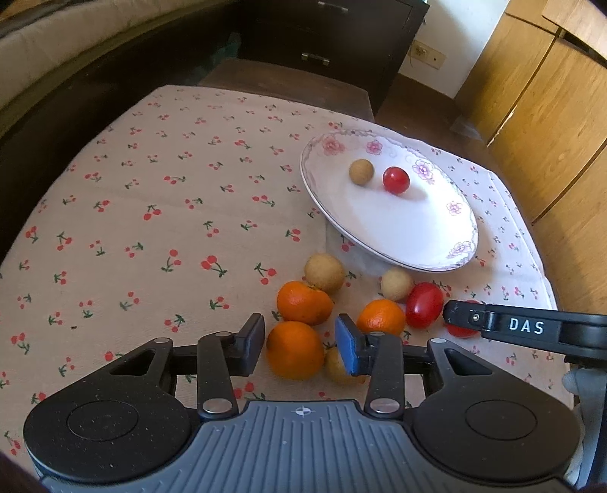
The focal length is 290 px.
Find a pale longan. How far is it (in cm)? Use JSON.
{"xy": [361, 170], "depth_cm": 26.5}
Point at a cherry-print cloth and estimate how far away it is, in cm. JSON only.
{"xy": [175, 226], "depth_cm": 19.8}
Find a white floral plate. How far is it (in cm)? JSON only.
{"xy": [424, 228], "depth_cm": 26.5}
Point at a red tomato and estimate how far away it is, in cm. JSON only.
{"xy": [424, 302], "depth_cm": 19.5}
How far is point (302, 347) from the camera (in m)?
0.15
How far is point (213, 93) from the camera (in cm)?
33.4
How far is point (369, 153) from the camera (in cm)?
30.2
